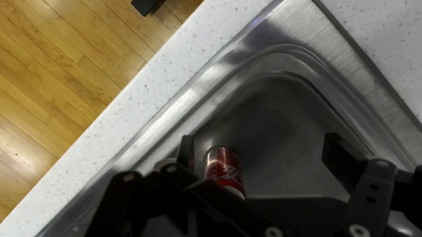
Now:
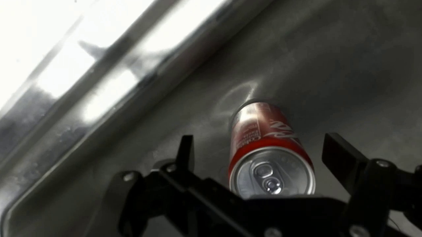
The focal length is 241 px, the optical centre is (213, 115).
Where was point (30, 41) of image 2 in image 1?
[101, 155]
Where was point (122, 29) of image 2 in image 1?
[146, 149]
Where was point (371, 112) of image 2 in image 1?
[287, 146]
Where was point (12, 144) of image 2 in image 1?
[92, 201]
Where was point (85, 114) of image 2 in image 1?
hidden
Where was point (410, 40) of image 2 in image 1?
[301, 106]
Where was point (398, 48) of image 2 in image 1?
[295, 111]
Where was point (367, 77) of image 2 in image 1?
[281, 128]
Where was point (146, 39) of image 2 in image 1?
[156, 150]
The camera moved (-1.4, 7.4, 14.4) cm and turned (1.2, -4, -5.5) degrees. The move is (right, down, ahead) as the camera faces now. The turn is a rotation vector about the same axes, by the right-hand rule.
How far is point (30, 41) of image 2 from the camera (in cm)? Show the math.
In image 1: (101, 155)
Lens distortion: small
Corrected for the turn = (101, 155) rotated by (-1.2, 4, 5.5) degrees = (117, 149)
Shift in y = 149 - 41 = 108 px
Pixels from centre = 149 - 115 = 34 px
Depth = (focal length * move down - pixels from centre * move ahead) / shift = (241 * 7.4 - 34 * 14.4) / 108 = (1783.4 - 489.6) / 108 = 1293.8 / 108 = 12.0 cm
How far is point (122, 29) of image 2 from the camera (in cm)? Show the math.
In image 1: (146, 149)
Lens distortion: small
Corrected for the turn = (146, 149) rotated by (-1.2, 4, 5.5) degrees = (160, 148)
Shift in y = 148 - 29 = 119 px
Pixels from centre = 148 - 115 = 33 px
Depth = (focal length * move down - pixels from centre * move ahead) / shift = (241 * 7.4 - 33 * 14.4) / 119 = (1783.4 - 475.2) / 119 = 1308.2 / 119 = 11.0 cm
